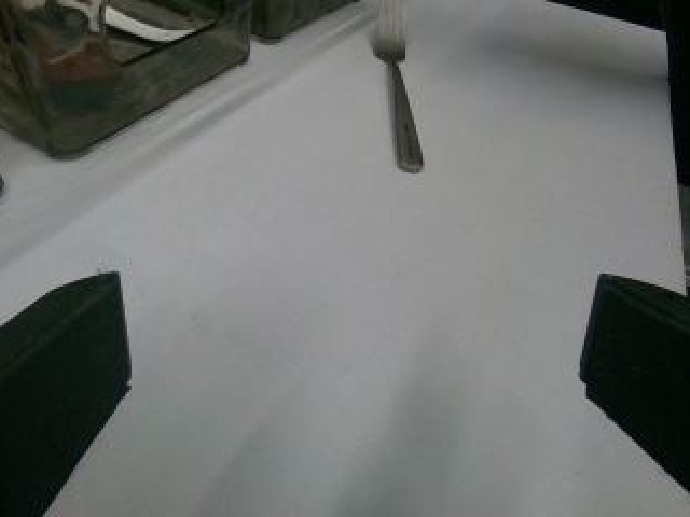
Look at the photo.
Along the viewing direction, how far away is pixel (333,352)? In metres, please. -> 0.159 metres
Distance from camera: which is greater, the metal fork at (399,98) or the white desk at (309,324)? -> The metal fork
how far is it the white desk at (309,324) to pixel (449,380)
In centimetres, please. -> 5.1 centimetres
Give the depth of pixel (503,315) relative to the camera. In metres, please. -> 0.184 metres
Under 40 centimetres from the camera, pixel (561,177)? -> Yep
